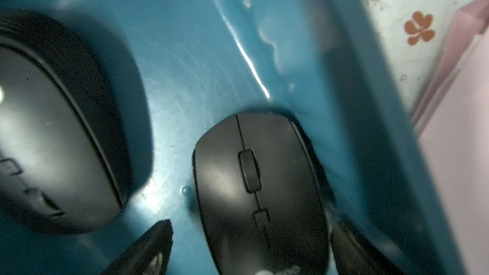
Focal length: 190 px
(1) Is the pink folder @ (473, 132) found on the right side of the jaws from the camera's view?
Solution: Yes
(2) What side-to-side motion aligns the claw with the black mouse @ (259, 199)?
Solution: 2 millimetres right
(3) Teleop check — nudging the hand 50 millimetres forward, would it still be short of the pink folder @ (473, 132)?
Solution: No
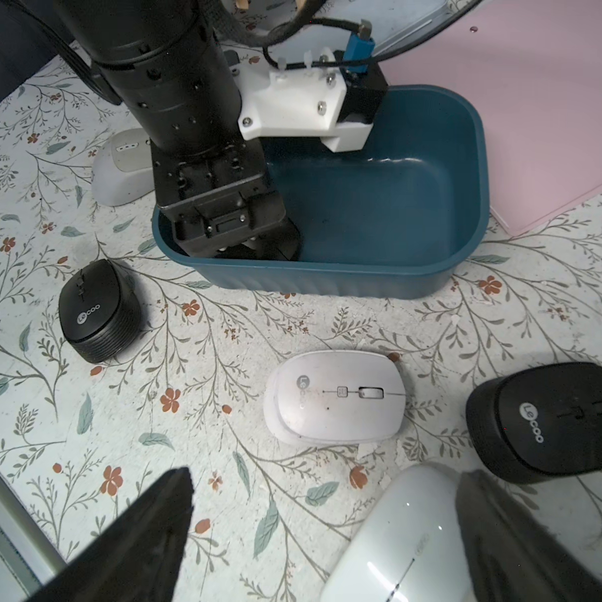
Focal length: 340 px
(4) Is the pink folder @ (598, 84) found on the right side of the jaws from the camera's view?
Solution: Yes
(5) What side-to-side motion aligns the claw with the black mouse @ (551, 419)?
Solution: 127 millimetres right
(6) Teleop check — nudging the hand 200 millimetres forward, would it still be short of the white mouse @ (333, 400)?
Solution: No
